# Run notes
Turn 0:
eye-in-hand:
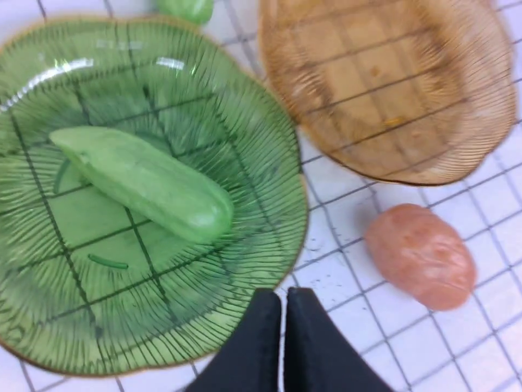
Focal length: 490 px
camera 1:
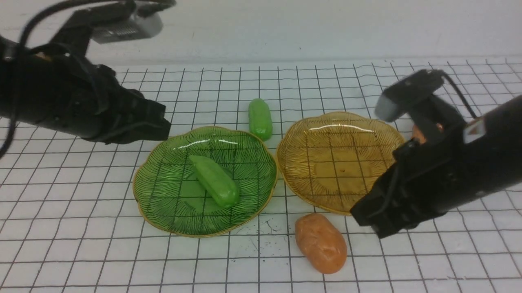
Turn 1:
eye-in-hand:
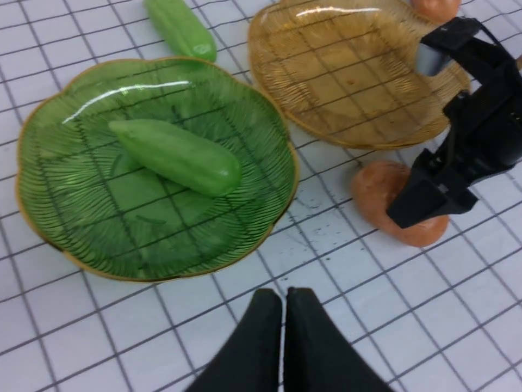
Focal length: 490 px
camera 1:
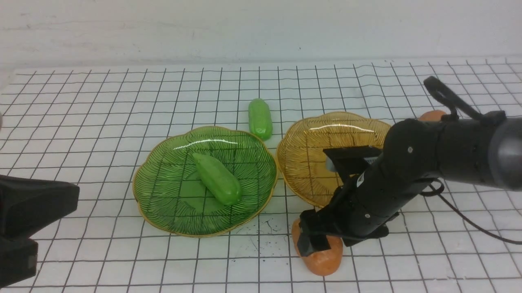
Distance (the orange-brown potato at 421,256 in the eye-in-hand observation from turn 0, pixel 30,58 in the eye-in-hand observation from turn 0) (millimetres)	303
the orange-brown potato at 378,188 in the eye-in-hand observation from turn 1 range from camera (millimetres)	440
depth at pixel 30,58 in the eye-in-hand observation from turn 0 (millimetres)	336
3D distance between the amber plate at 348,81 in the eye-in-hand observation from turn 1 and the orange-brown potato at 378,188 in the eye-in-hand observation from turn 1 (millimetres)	187
